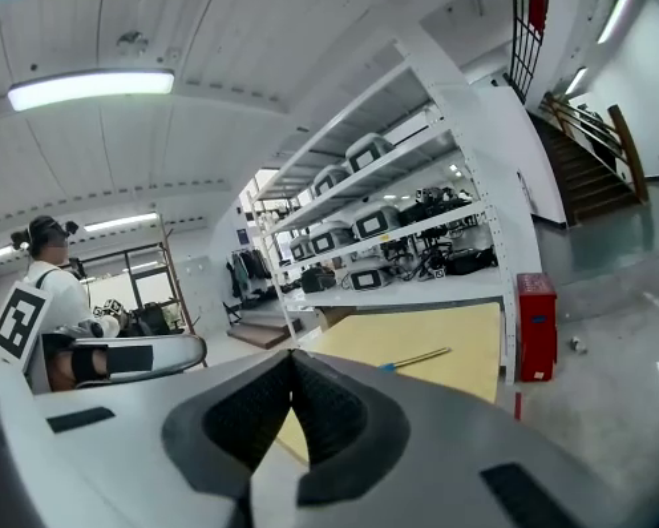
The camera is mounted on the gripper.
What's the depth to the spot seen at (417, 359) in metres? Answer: 0.44
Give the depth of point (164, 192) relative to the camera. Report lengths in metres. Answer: 2.36
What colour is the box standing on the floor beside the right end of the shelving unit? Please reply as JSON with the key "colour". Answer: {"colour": "red"}
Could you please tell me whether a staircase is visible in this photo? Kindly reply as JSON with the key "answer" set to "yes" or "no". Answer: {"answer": "yes"}
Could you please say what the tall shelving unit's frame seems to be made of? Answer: The shelving unit's frame seems to be made of white-painted metal.
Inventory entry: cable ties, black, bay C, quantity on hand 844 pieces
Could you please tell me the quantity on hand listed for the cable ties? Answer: 844 pieces
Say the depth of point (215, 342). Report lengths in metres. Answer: 3.39
